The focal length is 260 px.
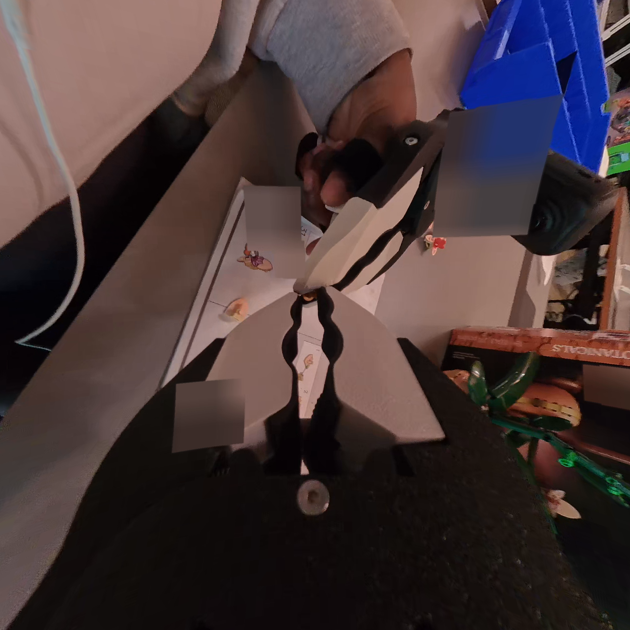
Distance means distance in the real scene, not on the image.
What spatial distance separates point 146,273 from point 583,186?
0.251 metres

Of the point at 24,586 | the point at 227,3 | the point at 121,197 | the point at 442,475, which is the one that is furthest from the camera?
the point at 121,197

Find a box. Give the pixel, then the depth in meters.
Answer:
(532, 344), 0.313 meters

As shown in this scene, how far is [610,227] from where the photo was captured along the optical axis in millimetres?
1652

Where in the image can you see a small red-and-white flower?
[436,243]

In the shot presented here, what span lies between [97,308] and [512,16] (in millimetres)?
580

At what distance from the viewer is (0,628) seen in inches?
5.27

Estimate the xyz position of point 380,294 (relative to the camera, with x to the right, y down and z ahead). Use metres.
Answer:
(0.074, -0.023, 0.298)

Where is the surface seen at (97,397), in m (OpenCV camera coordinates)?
(-0.127, 0.048, 0.154)

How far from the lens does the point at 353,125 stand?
178 mm

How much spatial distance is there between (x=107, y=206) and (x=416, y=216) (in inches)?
8.59

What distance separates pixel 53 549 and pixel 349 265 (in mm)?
223

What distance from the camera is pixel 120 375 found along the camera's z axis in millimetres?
160

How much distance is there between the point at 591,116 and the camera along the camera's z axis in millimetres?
487

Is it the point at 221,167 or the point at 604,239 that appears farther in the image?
the point at 604,239

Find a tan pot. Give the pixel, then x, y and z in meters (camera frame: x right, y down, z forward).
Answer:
(550, 402), at (0.245, 0.091, 0.275)

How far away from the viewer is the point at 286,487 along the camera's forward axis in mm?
51

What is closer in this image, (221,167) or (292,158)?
(221,167)

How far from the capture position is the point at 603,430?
0.789 ft

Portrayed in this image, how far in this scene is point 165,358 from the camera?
0.573 feet
